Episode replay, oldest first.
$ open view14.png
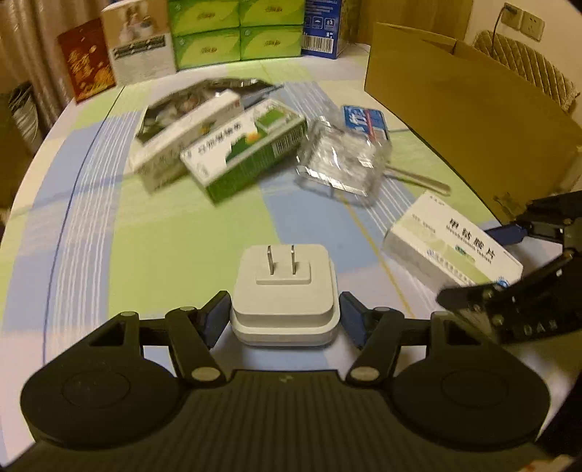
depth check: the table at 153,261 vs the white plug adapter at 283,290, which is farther The table.
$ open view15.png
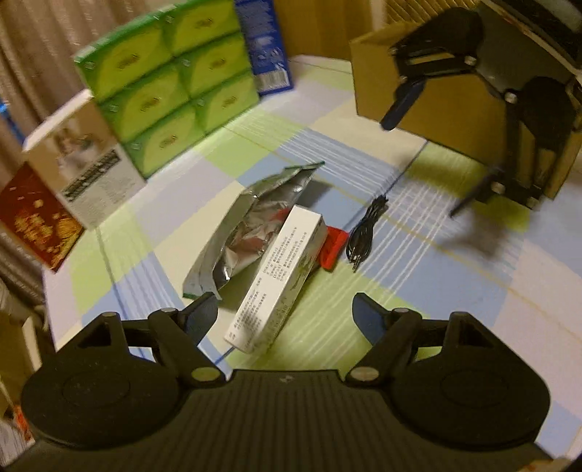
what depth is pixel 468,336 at 7 centimeters.
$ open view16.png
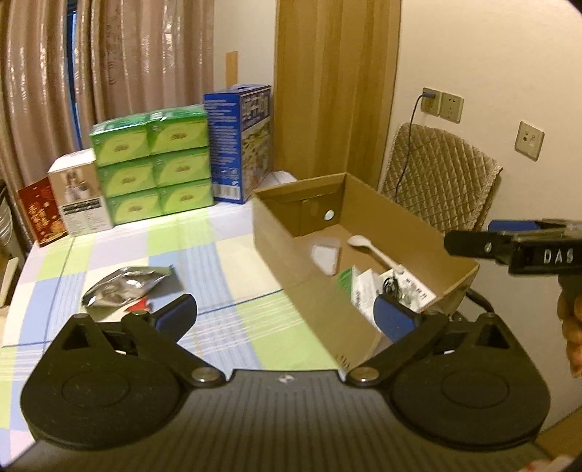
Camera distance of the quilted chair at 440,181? 77 centimeters.
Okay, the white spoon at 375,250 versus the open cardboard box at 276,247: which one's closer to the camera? The open cardboard box.
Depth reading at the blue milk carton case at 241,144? 60 centimeters.
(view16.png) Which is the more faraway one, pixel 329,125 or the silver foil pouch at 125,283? Pixel 329,125.
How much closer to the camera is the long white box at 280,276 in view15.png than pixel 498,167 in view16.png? 38 centimeters.
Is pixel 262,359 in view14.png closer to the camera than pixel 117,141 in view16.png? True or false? True.
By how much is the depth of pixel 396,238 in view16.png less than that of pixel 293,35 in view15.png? 13 centimeters.
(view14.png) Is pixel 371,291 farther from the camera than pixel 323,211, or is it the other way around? Pixel 323,211.
